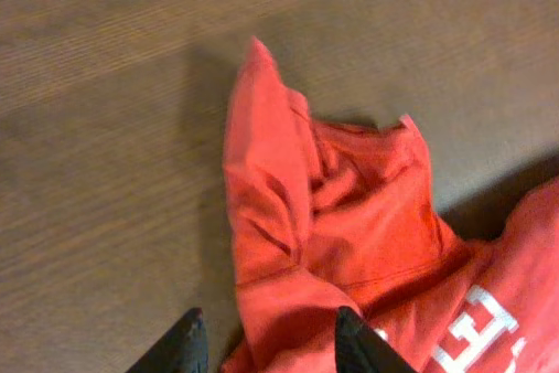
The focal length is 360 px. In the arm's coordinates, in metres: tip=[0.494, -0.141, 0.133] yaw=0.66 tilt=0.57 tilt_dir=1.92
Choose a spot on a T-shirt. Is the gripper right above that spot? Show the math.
T-shirt: at (496, 312)
Where the gripper would land: (232, 274)
Gap right in the image ≈ 0.155 m
Gap up in the image ≈ -0.023 m
Image right, in the arm's axes = (cos(yaw), sin(yaw)) = (cos(0.66), sin(0.66)) = (0.790, 0.613)
Image up, in the arm's axes = (-sin(yaw), cos(yaw)) = (-0.613, 0.790)
Move = gap right * image right + gap up * image up = 0.155 * (0.790, 0.613) + (-0.023) * (-0.613, 0.790) = (0.137, 0.077) m
New position = tip + move = (0.494, -0.141) + (0.137, 0.077) = (0.631, -0.064) m
Distance to move = sqrt(0.137^2 + 0.077^2) = 0.157 m
Lined up (within 0.02 m)? 0.157 >= 0.02, so no
